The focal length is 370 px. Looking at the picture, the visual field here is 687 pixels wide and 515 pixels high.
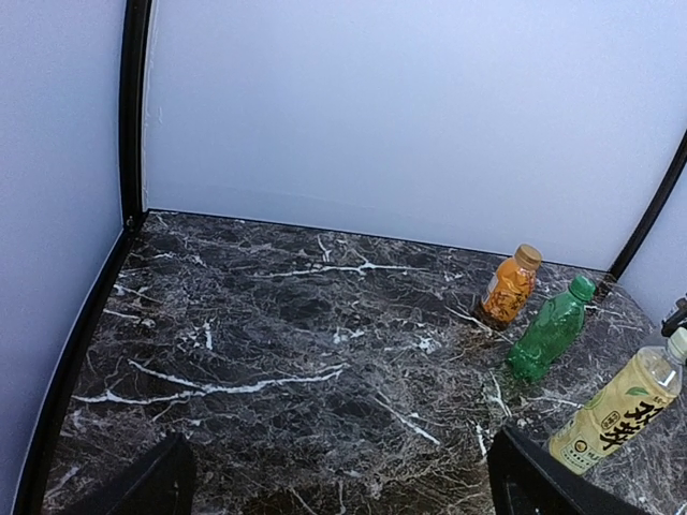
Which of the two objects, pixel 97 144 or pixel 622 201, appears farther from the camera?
pixel 622 201

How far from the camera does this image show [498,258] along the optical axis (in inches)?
27.44

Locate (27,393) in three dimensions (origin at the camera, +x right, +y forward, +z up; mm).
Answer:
(-288, 245, -126)

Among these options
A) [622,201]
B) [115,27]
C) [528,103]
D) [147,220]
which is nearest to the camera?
[115,27]

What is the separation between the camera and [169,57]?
1.454 feet

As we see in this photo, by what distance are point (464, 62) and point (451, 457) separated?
1.808ft

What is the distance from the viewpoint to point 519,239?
73.6 cm

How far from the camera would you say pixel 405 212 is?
658 millimetres

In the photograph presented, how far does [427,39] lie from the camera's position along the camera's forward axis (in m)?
0.48

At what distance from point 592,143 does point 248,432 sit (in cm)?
79.8

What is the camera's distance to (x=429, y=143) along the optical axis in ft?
1.92

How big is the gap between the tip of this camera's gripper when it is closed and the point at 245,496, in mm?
228

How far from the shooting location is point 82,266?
389 millimetres

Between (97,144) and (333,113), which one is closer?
(97,144)

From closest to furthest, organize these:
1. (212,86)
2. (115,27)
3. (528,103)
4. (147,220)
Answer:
(115,27)
(212,86)
(147,220)
(528,103)

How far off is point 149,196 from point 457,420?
1.865ft

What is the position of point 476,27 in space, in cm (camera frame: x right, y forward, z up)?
(22.2, 46.9, 36.2)

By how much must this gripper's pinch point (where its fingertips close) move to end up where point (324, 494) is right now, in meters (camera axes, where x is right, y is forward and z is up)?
(-0.011, 0.179, -0.147)

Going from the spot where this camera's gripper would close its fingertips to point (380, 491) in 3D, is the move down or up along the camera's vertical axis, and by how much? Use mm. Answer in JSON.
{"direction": "down", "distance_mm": 154}

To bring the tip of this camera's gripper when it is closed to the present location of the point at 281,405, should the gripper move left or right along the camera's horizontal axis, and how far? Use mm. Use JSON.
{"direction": "left", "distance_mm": 54}

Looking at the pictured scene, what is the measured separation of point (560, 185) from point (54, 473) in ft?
2.99

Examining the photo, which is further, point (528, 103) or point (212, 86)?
point (528, 103)

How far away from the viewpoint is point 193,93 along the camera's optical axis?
483 mm

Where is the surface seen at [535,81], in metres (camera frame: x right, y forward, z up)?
(0.352, 0.530, 0.312)

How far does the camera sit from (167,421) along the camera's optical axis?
28.9cm

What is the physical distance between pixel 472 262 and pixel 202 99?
1.776 ft

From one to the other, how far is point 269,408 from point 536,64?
657 mm
